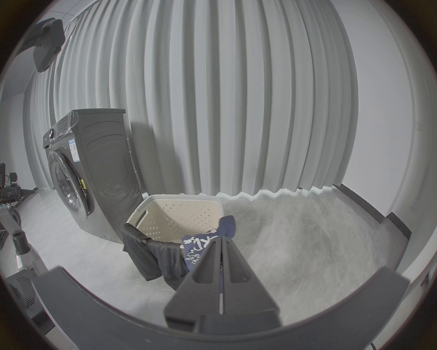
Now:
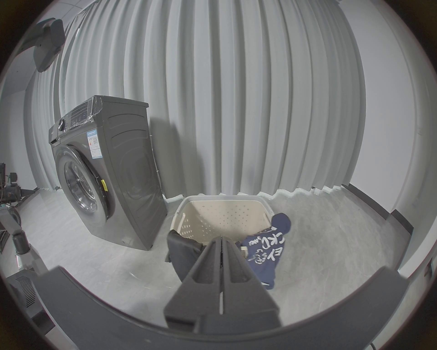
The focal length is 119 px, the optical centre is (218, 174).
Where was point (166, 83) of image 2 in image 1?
[144, 88]
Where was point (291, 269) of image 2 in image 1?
[257, 275]
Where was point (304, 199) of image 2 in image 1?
[287, 200]
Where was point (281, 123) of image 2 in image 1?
[258, 121]
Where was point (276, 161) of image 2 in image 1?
[254, 161]
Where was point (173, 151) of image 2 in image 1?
[153, 153]
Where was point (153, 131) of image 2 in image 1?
[134, 134]
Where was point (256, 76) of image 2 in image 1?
[229, 75]
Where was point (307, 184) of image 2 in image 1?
[292, 185]
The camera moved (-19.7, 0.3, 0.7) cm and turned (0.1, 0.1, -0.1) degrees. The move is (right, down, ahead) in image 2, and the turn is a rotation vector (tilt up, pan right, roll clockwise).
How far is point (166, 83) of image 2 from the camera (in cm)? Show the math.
In image 1: (144, 88)
Lens distortion: too large to triangulate
Depth ≈ 73.2 cm
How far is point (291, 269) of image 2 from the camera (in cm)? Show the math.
In image 1: (257, 275)
Lens distortion: too large to triangulate
Depth ≈ 47.1 cm
